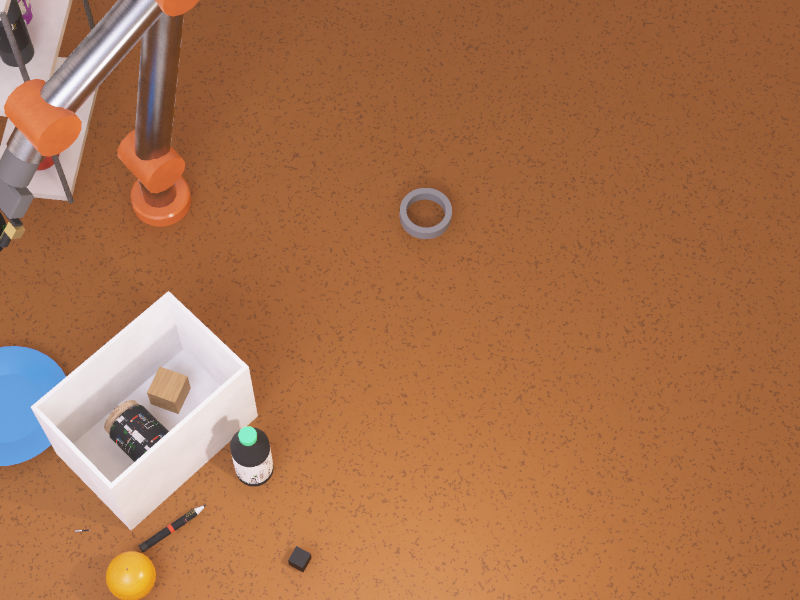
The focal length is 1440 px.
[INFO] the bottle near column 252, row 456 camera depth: 2.4 m.
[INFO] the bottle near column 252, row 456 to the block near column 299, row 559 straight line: 0.2 m.
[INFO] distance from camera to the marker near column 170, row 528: 2.5 m.
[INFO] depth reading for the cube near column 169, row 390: 2.5 m.
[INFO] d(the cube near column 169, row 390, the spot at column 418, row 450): 0.5 m.
